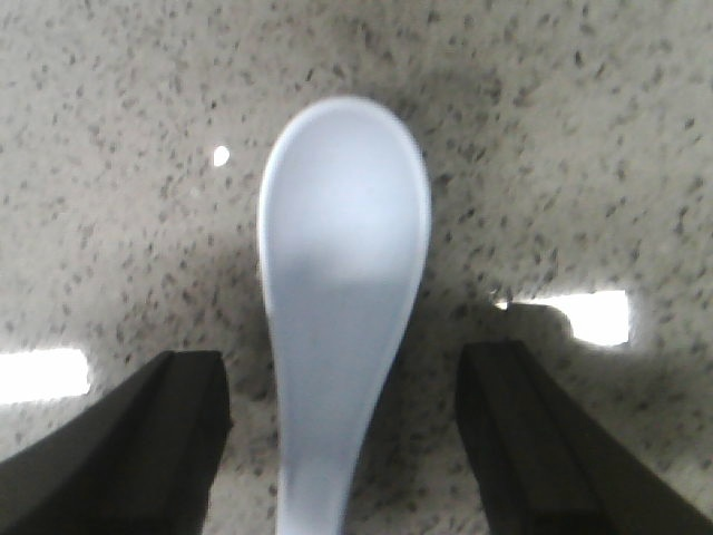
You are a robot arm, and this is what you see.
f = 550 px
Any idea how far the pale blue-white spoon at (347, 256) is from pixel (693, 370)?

Looks like 7.7 centimetres.

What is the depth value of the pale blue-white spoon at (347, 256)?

Estimated at 11.6 centimetres.

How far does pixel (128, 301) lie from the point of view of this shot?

It's 13.7 centimetres away.

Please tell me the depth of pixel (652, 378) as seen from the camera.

Estimated at 11.7 centimetres.

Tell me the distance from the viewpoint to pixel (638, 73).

About 11.8 centimetres.

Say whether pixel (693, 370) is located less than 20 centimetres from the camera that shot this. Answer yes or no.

yes

